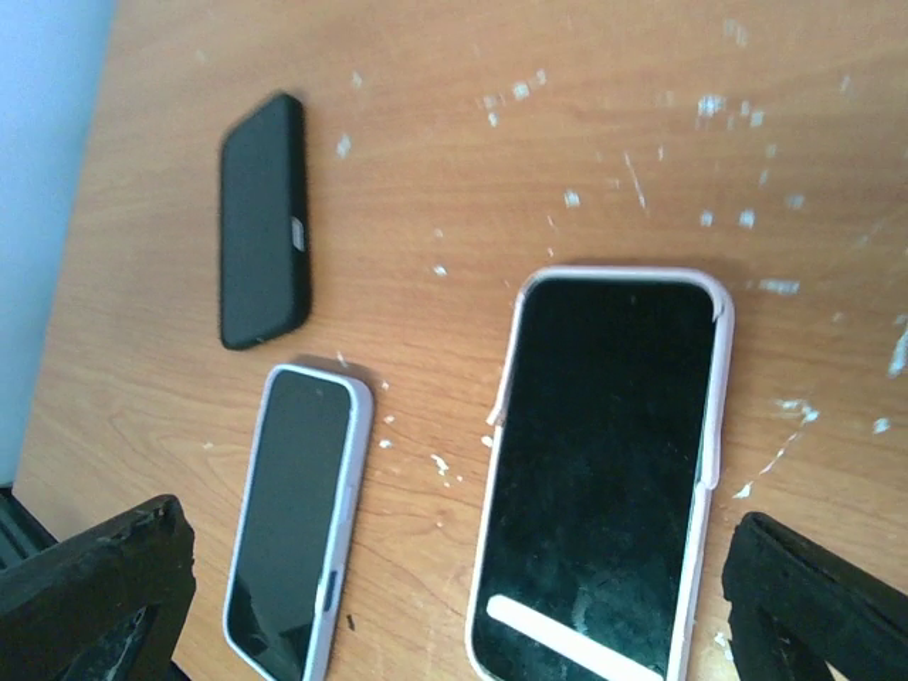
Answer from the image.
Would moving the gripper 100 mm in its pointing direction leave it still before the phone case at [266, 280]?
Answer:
Yes.
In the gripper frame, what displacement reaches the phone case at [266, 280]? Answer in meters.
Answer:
0.111 to the left, 0.044 down and 0.222 forward
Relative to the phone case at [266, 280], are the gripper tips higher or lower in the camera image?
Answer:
Lower.
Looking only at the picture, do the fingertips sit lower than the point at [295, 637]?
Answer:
No.
